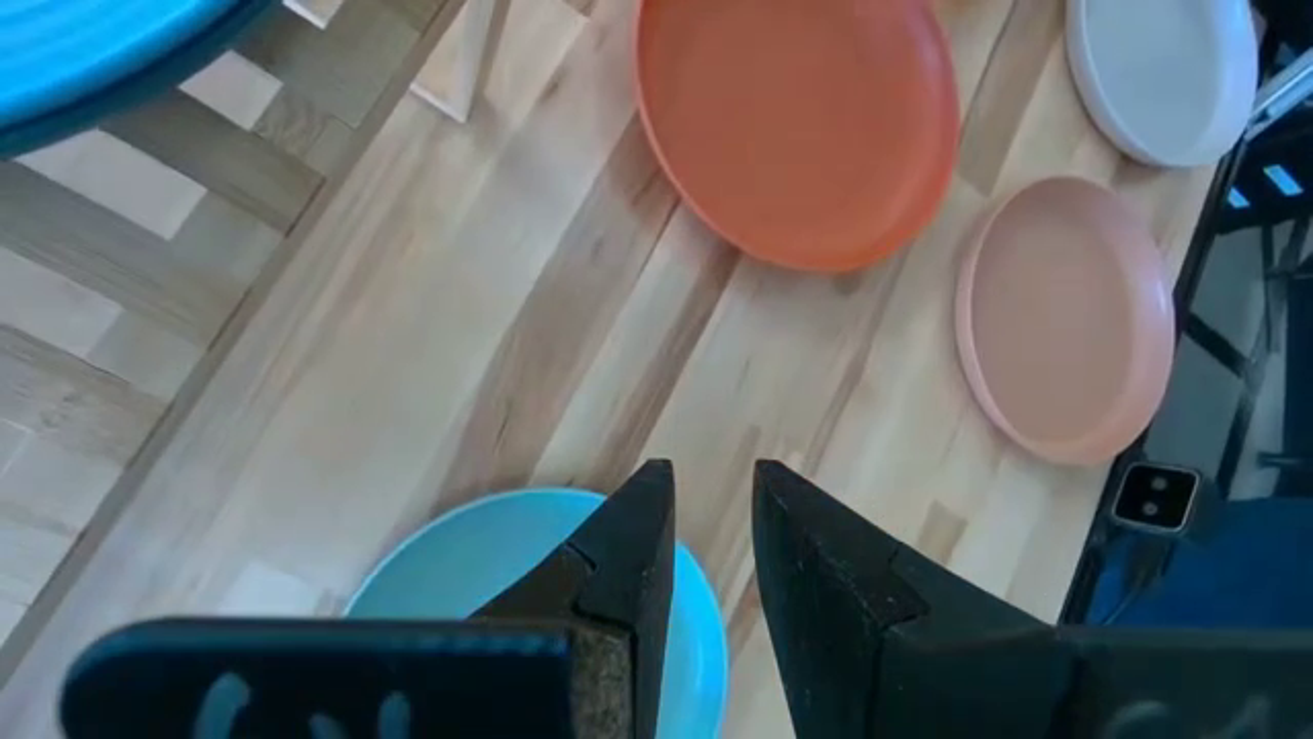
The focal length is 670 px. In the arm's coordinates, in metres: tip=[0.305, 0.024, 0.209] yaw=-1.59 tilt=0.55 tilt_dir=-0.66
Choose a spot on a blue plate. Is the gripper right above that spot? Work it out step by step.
Blue plate: at (472, 553)
Where the gripper would land: (523, 452)
Error right in the image ≈ -0.023 m
Error up in the image ≈ -0.045 m
Image right, in the arm's axes = (cos(yaw), sin(yaw)) = (cos(-1.59), sin(-1.59)) = (-0.019, -1.000)
Image up, in the arm's axes = (-sin(yaw), cos(yaw)) = (1.000, -0.019)
Move = error right * image right + error up * image up = -0.023 * (-0.019, -1.000) + (-0.045) * (1.000, -0.019) = (-0.045, 0.024) m
Goal = tip + move = (0.305, 0.024) + (-0.045, 0.024) = (0.260, 0.048) m
Length of the move = sqrt((-0.045)^2 + 0.024^2) = 0.051 m
Lined up (within 0.02 m)? 0.051 >= 0.02, so no
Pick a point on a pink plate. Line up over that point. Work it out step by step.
Pink plate: at (1063, 290)
Where the gripper would land: (523, 452)
Error right in the image ≈ 0.362 m
Error up in the image ≈ 0.106 m
Image right, in the arm's axes = (cos(yaw), sin(yaw)) = (cos(-1.59), sin(-1.59)) = (-0.019, -1.000)
Image up, in the arm's axes = (-sin(yaw), cos(yaw)) = (1.000, -0.019)
Move = error right * image right + error up * image up = 0.362 * (-0.019, -1.000) + 0.106 * (1.000, -0.019) = (0.099, -0.364) m
Goal = tip + move = (0.305, 0.024) + (0.099, -0.364) = (0.404, -0.340) m
Length of the move = sqrt(0.099^2 + (-0.364)^2) = 0.377 m
Lined up to begin with (within 0.02 m)? 0.377 >= 0.02, so no
